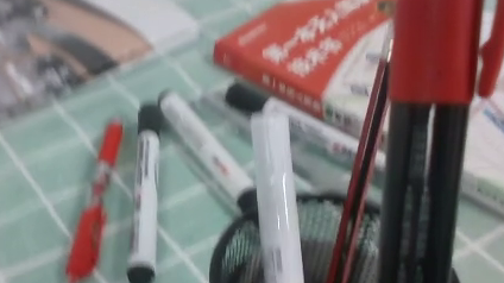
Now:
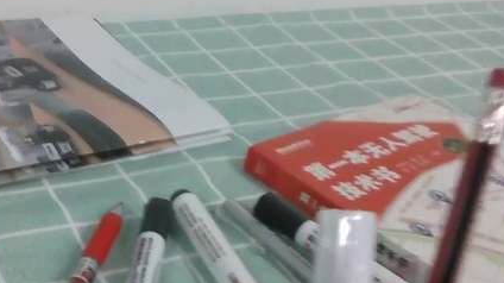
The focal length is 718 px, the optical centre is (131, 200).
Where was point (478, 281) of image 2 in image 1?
hidden
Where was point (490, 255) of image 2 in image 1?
hidden
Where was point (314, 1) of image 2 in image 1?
out of view
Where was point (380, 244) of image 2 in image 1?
[328, 110]
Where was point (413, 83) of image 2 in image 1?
out of view
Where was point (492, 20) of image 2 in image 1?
out of view
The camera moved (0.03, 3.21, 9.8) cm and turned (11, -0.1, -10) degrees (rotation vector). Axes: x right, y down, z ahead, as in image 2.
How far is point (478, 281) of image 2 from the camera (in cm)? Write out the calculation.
In image 1: hidden, so can't triangulate
Estimated depth ≈ 36.4 cm
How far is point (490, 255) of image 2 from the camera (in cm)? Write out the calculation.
In image 1: hidden, so can't triangulate
Estimated depth ≈ 38.3 cm
